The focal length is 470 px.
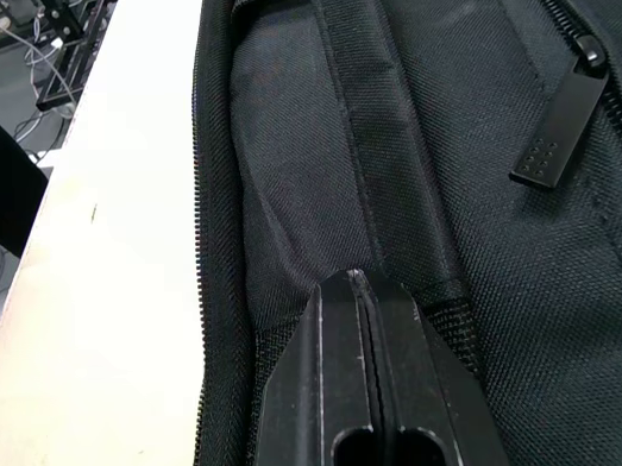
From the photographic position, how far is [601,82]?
10.0 cm

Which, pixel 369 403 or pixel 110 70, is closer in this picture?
pixel 369 403

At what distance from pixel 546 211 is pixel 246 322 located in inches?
2.66

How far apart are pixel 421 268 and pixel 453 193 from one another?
0.066ft

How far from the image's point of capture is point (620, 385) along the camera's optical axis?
0.079 m

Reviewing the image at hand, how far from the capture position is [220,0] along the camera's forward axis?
5.83 inches

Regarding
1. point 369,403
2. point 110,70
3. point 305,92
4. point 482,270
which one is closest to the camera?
point 369,403

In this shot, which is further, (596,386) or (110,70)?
(110,70)

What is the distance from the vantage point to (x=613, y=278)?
8.6 cm

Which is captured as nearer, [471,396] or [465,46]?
[471,396]

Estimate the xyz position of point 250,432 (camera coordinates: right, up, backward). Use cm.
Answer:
(-1.2, -4.0, -9.3)

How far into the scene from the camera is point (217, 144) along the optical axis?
12.5 cm

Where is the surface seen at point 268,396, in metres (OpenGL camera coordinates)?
(-0.006, -0.022, -0.064)

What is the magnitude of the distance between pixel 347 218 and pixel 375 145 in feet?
0.059

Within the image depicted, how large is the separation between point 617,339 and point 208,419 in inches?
3.11

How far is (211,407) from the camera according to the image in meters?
0.095

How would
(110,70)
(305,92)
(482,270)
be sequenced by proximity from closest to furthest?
(482,270) < (305,92) < (110,70)

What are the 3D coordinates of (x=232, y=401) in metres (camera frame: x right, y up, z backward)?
(-0.016, -0.034, -0.094)

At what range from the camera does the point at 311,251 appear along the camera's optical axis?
105 millimetres

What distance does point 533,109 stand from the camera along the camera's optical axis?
106 mm

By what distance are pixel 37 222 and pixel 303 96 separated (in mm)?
163

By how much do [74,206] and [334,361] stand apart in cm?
19.4

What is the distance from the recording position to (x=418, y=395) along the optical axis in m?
0.061
